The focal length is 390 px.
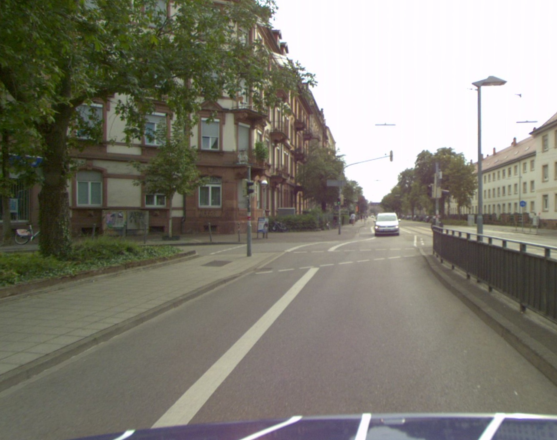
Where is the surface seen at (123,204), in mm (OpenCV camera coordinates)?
(-8511, -928, 25637)

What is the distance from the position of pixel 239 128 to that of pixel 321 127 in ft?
142

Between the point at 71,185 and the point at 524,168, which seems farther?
the point at 524,168

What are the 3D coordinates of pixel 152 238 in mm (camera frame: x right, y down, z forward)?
(-6855, 1047, 25182)

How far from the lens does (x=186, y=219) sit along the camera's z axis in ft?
88.5

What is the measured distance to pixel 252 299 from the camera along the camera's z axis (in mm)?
8445

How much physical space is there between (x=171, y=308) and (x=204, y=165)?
20.0 m

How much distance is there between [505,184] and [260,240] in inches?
2137

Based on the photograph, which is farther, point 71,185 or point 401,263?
point 401,263

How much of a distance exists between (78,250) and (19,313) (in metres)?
4.77

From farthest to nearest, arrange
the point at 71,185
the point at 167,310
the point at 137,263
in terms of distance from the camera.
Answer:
the point at 137,263
the point at 71,185
the point at 167,310

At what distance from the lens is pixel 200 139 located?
88.6 ft

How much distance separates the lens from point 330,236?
28.3 m

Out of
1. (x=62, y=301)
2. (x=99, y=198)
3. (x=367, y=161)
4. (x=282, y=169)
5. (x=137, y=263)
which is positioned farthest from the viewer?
(x=282, y=169)

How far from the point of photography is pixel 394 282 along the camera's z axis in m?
9.25

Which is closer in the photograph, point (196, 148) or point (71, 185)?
point (71, 185)

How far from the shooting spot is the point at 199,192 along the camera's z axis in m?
27.2

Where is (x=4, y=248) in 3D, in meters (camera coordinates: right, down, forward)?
(-11.04, 1.18, 19.74)

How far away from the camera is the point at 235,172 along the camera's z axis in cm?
2741

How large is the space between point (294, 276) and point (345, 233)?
21.9 meters

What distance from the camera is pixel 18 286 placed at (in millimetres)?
8316

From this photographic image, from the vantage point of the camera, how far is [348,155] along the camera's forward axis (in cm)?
4367

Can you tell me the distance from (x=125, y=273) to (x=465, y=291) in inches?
318
